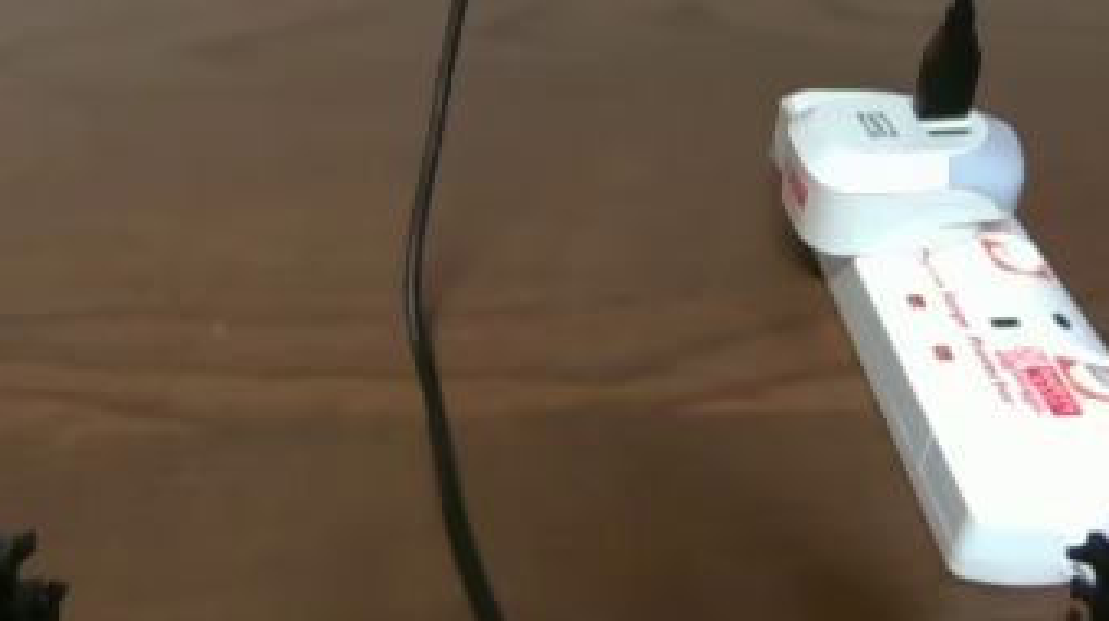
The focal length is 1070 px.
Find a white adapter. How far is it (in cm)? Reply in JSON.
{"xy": [1038, 449], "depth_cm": 25.9}
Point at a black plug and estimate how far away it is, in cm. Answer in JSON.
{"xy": [950, 70], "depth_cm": 31.8}
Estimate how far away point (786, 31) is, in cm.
50.2
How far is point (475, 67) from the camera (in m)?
0.48
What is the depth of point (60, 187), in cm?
41.1
